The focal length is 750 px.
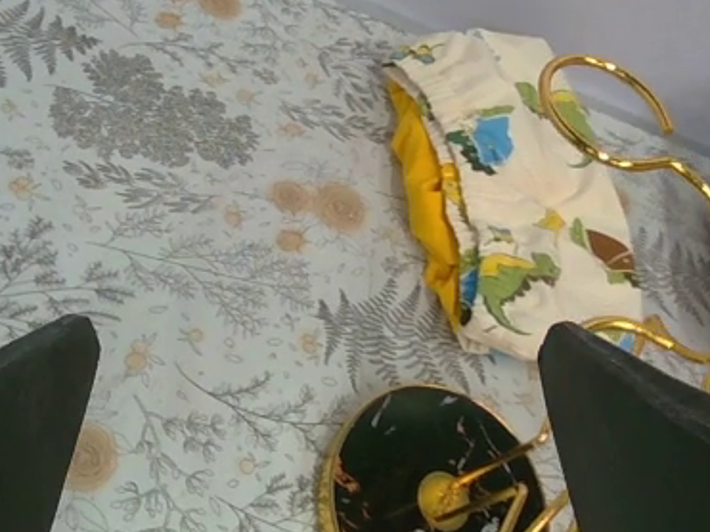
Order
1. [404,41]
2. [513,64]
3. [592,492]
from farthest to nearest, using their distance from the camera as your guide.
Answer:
[404,41]
[513,64]
[592,492]

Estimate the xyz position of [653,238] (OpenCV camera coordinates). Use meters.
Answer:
(0.279, -0.026, 0.704)

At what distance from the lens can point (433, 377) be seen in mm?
532

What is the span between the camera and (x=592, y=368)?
12.8cm

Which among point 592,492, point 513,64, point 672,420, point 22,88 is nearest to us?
point 672,420

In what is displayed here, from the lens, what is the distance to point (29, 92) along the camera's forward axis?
51.6 cm

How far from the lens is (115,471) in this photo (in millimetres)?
418

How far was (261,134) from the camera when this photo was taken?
0.58 meters

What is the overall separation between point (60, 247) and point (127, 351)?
0.08 m

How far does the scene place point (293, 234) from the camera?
1.789 feet

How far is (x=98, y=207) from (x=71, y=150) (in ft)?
0.16

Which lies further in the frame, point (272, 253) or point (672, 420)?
point (272, 253)

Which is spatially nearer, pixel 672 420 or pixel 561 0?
pixel 672 420

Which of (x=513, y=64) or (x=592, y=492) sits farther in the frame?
(x=513, y=64)

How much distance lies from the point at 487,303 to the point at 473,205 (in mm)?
83

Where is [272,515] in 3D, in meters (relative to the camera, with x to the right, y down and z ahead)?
(-0.049, 0.148, 0.442)

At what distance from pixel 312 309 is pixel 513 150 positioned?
214 mm

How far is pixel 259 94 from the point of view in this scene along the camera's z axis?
600 mm

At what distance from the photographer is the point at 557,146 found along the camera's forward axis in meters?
0.64

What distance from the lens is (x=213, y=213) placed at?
527 millimetres

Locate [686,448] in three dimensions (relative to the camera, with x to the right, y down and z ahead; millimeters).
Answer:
(41, 23, 94)

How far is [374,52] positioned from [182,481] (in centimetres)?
42.4

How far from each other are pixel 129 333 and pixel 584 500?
377 mm
